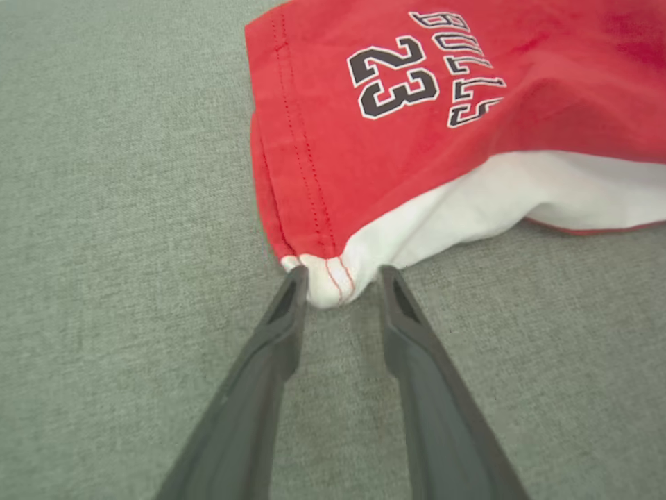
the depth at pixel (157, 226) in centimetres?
The range from the camera to pixel (157, 226) is 12.1 centimetres.
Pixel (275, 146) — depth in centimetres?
The distance between the lens and pixel (275, 146) is 13.4 centimetres.
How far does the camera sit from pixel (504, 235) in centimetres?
The estimated depth of pixel (504, 235) from the camera is 12.4 centimetres.
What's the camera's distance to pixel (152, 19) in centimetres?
From the lens, pixel (152, 19) is about 19.5 centimetres away.
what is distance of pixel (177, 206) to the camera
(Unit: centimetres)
Pixel (177, 206) has a depth from the camera of 12.5 centimetres.
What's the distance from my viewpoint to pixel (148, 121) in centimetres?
In camera coordinates, pixel (148, 121) has a depth of 14.6 centimetres.
